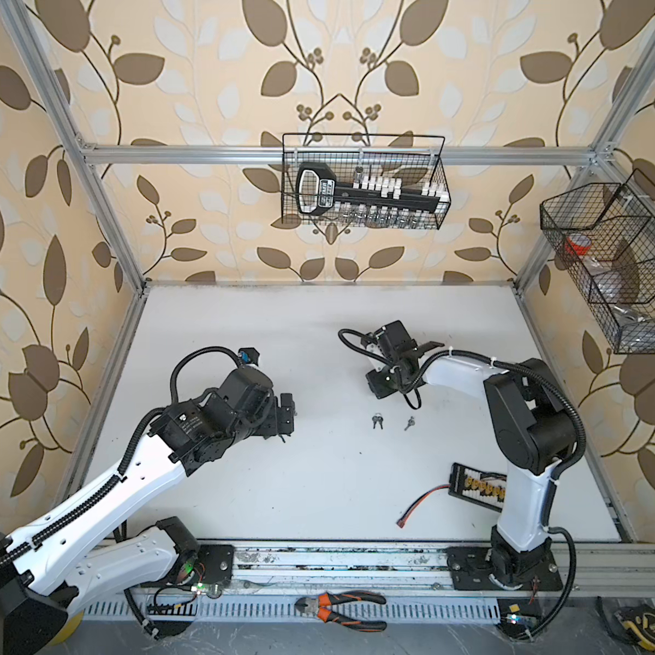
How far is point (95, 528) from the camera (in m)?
0.43
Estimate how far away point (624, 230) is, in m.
0.82
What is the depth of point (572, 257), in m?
0.83
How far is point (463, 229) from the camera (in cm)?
111.2
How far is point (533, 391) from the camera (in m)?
0.58
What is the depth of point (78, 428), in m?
0.98
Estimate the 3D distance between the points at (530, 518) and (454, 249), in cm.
77.2
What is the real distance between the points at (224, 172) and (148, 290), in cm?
47.1
